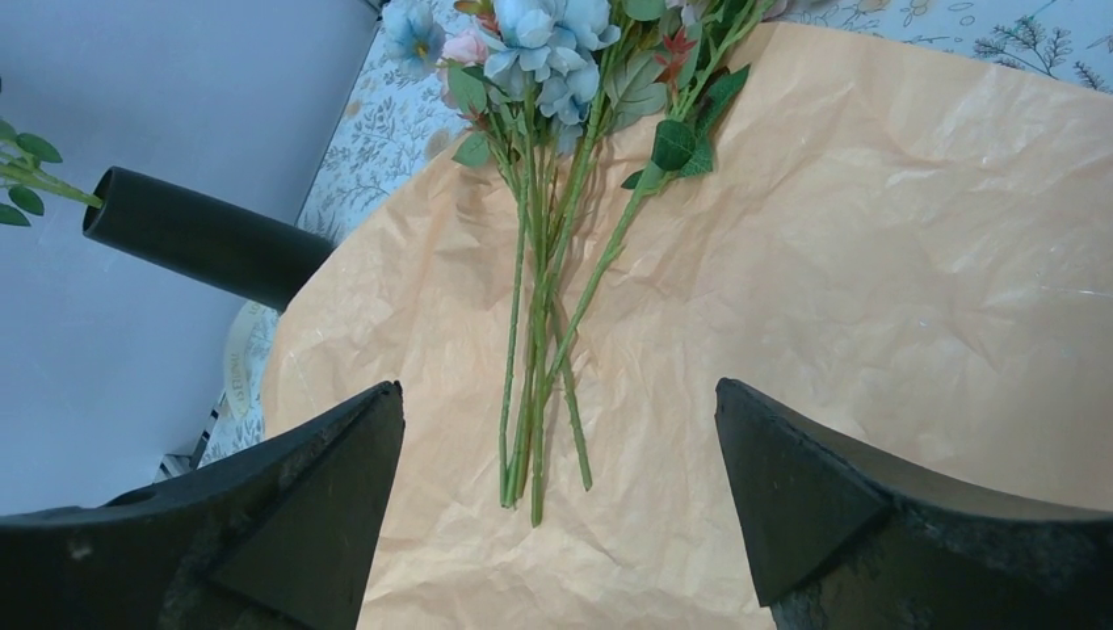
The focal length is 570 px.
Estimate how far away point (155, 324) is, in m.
0.739
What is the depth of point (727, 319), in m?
0.313
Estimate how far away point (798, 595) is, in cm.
9.8
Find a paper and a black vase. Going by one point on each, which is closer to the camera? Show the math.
Paper: pixel (870, 274), depth ≈ 27.4 cm
Black vase: pixel (218, 243), depth ≈ 55.3 cm
Compare the depths: 27.4 < 55.3
Closer: paper
